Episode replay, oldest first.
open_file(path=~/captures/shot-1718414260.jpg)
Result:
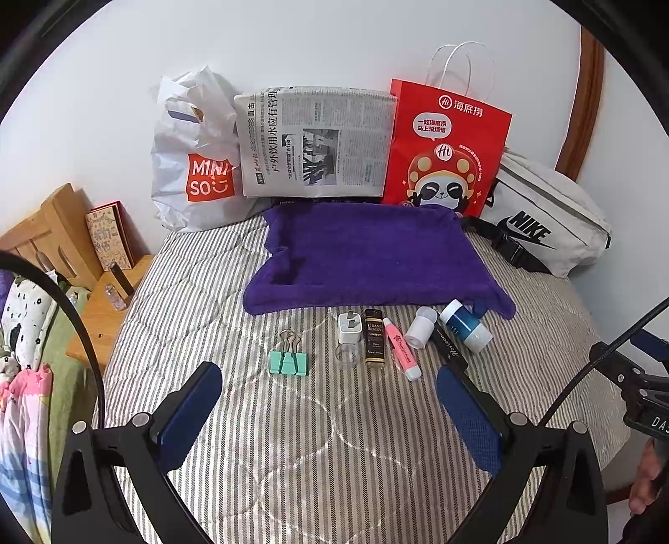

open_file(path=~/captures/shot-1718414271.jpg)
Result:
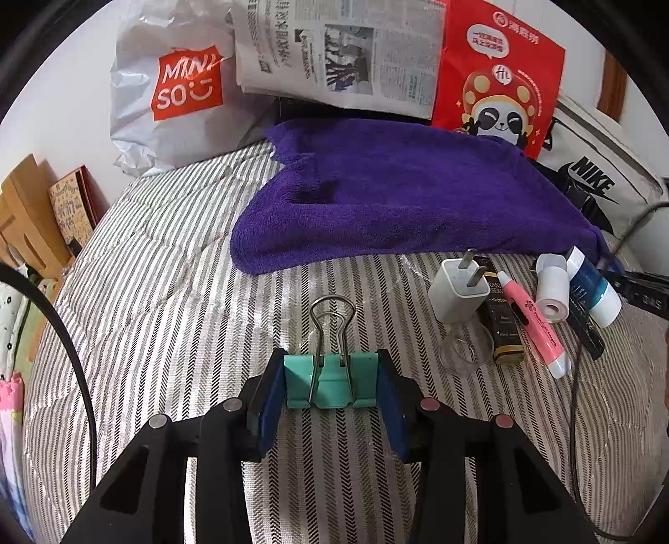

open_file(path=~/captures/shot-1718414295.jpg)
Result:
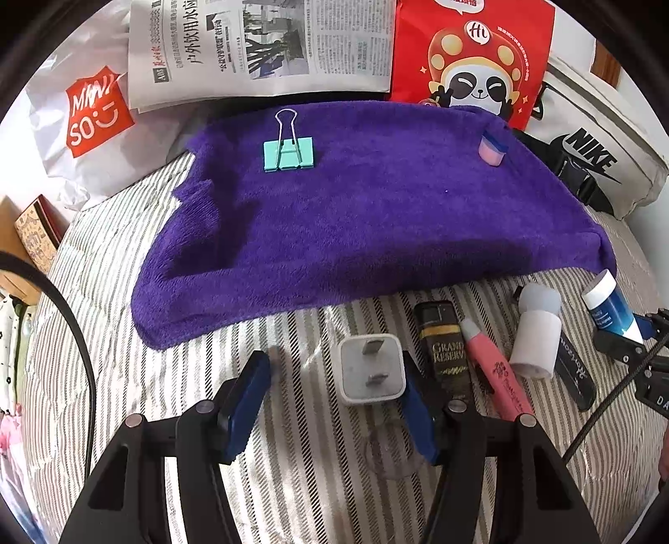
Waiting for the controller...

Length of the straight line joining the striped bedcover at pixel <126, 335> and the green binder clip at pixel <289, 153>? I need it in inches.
Around 7.3 inches
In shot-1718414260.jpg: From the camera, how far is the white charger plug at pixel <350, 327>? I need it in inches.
Around 11.5 inches
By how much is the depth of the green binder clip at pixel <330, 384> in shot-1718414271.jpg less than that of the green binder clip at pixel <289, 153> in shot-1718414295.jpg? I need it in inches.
3.3 inches
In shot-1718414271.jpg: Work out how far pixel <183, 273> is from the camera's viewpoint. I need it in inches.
Around 6.4 inches
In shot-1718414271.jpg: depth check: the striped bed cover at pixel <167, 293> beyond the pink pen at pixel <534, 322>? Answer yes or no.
Yes
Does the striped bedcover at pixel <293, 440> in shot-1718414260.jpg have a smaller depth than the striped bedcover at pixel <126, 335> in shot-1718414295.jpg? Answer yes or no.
No
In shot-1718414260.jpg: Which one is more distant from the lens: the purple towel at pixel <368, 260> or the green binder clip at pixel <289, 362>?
The purple towel
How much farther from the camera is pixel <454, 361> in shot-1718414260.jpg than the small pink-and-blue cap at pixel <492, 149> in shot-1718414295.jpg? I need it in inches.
3.2 inches
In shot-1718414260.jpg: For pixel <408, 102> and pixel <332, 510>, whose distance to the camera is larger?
Pixel <408, 102>
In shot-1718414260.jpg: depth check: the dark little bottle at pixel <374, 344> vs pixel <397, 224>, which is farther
Pixel <397, 224>
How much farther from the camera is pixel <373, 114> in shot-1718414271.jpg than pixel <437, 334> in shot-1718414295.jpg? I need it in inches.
5.9 inches
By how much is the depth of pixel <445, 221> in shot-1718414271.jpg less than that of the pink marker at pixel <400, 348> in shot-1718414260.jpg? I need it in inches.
5.6 inches
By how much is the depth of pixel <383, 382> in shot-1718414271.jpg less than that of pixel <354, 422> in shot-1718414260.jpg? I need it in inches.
5.8 inches
